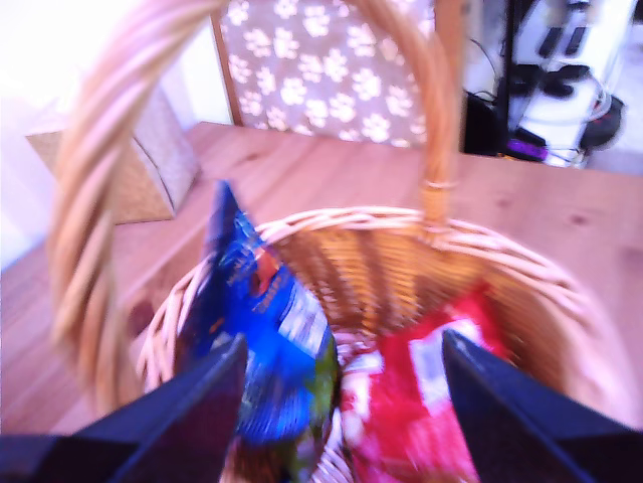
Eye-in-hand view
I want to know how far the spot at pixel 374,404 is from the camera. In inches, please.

Maybe 10.1 inches.

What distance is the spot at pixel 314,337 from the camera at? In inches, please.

Estimated at 10.9 inches.

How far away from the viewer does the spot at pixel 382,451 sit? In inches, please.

The spot at pixel 382,451 sits about 9.1 inches away.

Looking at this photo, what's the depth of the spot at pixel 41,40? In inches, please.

The depth is 19.0 inches.

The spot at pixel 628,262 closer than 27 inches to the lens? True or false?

True

